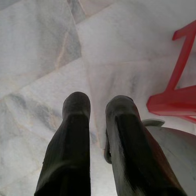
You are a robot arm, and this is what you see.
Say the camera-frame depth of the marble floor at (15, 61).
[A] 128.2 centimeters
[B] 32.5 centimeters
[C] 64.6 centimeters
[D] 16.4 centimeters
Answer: C
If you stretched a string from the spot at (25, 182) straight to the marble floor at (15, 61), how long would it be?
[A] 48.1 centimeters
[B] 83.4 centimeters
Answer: A
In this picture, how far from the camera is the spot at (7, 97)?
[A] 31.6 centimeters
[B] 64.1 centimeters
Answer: B
